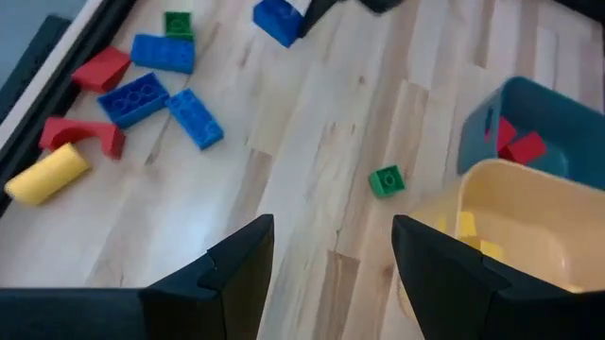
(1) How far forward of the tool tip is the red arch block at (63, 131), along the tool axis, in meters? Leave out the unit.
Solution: 0.190
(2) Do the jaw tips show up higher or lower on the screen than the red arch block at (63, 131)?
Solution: Lower
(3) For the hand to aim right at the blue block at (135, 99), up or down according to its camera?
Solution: up
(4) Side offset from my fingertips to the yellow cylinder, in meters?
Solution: left by 0.242
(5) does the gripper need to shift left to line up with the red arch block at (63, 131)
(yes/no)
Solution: Yes
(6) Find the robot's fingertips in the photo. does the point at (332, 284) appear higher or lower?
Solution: Lower
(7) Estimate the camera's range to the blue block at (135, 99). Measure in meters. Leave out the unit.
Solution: 0.328
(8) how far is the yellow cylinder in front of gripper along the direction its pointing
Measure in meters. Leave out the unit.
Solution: 0.170
